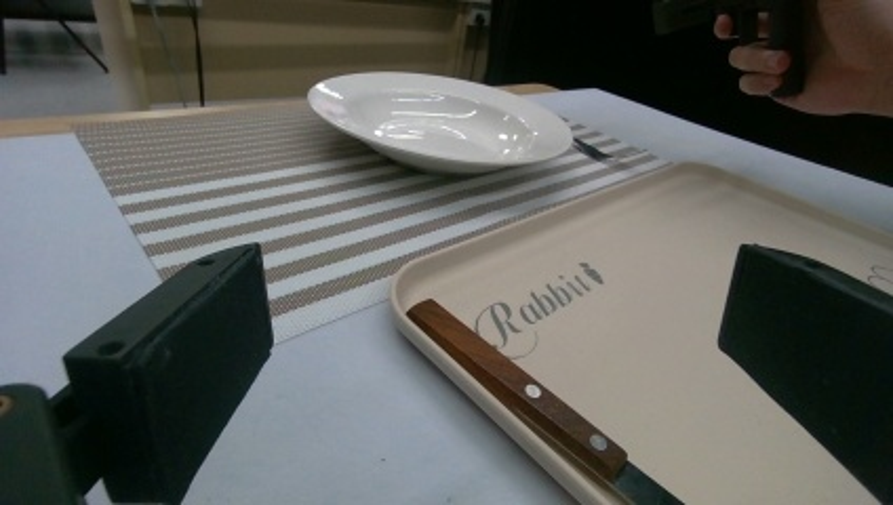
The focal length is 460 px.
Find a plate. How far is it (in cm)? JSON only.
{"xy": [447, 125], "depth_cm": 42.5}
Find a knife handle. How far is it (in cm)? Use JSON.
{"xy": [546, 415], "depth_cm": 15.9}
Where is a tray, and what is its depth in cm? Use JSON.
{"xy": [616, 341], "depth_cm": 21.6}
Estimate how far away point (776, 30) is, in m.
0.364
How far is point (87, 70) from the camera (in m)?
2.558
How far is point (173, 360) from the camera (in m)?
0.061
